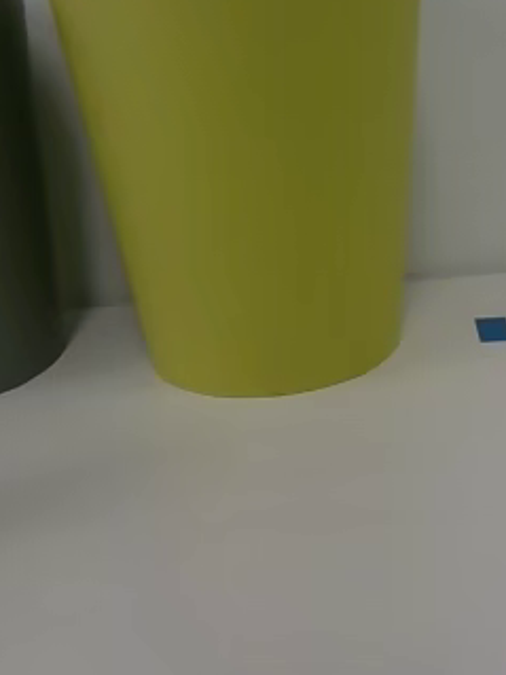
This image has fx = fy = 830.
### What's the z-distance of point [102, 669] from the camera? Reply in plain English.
Along the camera's viewing axis, point [102, 669] is 27.9 cm out.

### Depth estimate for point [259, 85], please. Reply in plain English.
As far as I can tell, point [259, 85] is 39.2 cm from the camera.

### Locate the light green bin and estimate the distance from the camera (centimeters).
[248, 144], 40.4 cm

